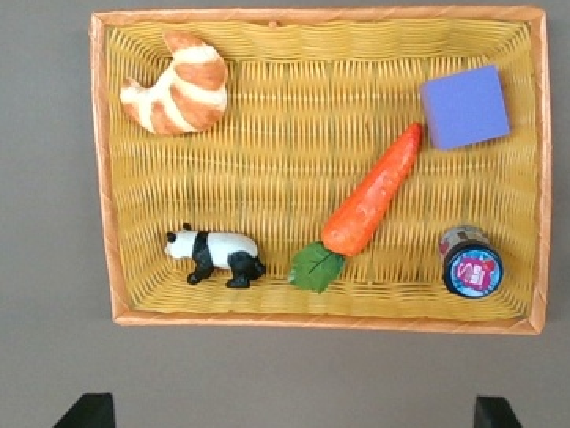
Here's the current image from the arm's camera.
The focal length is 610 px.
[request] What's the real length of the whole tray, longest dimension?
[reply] 40.0 cm
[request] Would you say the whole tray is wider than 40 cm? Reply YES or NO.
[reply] NO
